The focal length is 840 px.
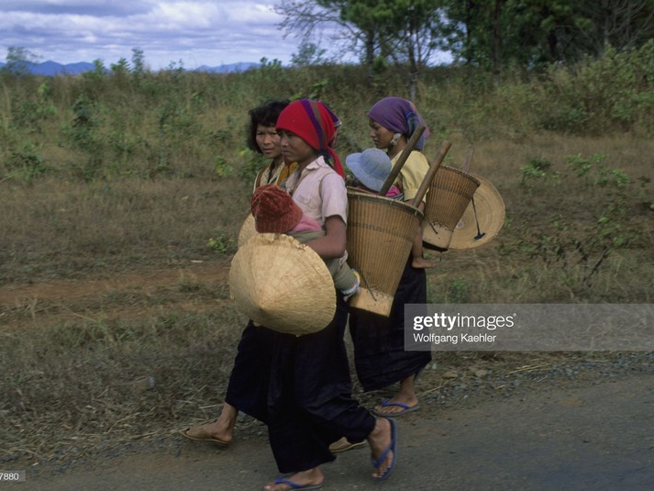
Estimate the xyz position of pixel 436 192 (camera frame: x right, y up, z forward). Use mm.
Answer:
(502, 245, 3853)

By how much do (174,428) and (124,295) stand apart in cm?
242

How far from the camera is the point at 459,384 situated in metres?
4.32

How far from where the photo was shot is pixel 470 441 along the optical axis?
3.65m

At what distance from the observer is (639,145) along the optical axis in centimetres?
1230

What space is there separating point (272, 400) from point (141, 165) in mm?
7470

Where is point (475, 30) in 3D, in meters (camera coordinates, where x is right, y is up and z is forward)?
(3.44, 4.96, 19.36)

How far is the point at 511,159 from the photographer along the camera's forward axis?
11.4 meters

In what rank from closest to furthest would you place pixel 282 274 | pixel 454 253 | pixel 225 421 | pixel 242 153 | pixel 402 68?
pixel 282 274 → pixel 225 421 → pixel 454 253 → pixel 242 153 → pixel 402 68

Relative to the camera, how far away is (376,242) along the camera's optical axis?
322cm

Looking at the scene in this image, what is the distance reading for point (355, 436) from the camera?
3.22 metres

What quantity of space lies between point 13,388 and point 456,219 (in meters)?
2.19

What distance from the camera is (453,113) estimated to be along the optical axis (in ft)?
47.8

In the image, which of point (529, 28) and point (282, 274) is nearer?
point (282, 274)

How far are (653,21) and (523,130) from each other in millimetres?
8015

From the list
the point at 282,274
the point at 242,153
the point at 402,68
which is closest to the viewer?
the point at 282,274

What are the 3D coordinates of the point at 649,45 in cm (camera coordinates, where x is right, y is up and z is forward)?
(629, 390, 1630)

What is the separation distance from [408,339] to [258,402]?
92cm

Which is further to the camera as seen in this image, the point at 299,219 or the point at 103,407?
the point at 103,407

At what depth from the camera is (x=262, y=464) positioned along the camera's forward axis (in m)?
3.47

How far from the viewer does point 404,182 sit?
3760 millimetres

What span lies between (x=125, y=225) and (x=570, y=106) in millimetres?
8644

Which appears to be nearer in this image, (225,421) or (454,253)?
(225,421)
